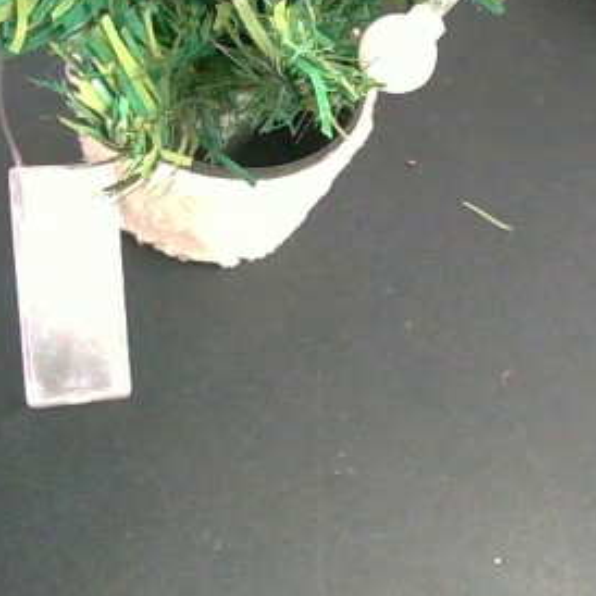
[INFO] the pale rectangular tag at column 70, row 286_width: 33 millimeters
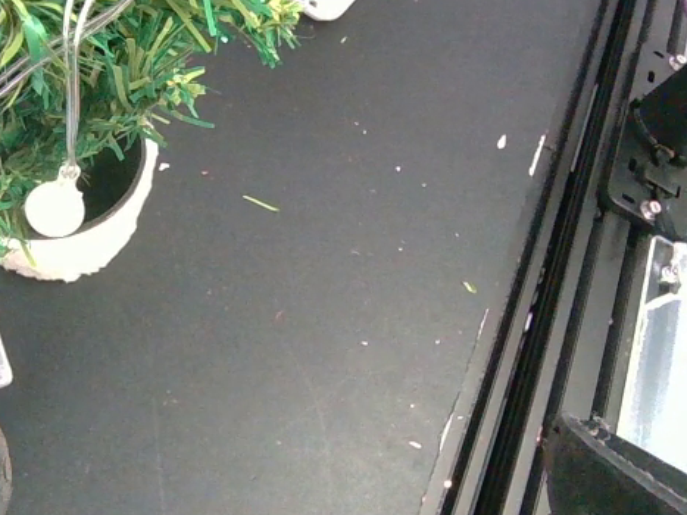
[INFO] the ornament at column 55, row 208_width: 16 millimeters
